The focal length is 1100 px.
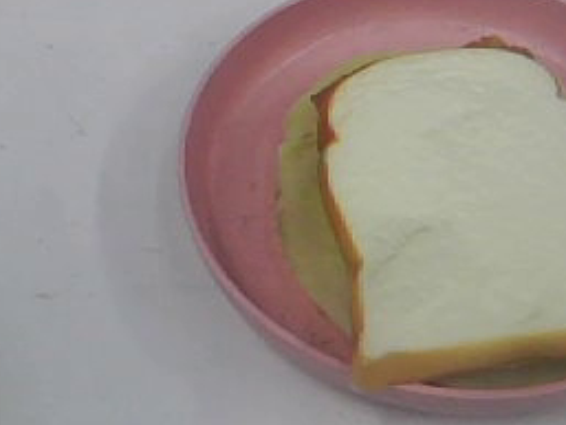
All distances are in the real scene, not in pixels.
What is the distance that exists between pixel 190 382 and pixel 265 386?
27 millimetres

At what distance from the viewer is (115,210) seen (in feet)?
1.447

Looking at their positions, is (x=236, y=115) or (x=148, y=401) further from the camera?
(x=236, y=115)

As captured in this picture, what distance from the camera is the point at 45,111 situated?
47.3cm

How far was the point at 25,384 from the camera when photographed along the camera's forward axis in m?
0.396

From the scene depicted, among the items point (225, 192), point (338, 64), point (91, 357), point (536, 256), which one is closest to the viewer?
point (536, 256)

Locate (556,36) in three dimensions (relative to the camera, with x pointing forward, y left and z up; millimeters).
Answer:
(476, -120, 77)

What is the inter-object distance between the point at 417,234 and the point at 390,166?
0.031m

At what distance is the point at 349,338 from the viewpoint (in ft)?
1.278

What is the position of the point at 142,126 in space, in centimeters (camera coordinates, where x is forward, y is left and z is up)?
(46.7, 6.0, 3.7)

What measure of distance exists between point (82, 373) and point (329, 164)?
0.377 ft

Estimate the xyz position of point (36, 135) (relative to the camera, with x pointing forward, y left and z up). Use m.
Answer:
(0.464, 0.103, 0.033)

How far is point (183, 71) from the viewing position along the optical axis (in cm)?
48.6

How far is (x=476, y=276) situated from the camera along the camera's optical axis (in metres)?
0.362

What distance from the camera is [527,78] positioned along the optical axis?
0.417m

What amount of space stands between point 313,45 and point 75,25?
113 mm

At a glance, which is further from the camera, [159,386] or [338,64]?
[338,64]

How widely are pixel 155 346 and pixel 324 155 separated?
3.65 inches

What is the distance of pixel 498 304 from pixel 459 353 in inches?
0.83

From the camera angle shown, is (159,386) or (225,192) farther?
(225,192)

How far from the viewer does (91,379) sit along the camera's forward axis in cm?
39.7

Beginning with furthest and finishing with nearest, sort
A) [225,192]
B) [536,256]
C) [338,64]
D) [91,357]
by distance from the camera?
[338,64], [225,192], [91,357], [536,256]

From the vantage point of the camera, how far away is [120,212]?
0.440 meters
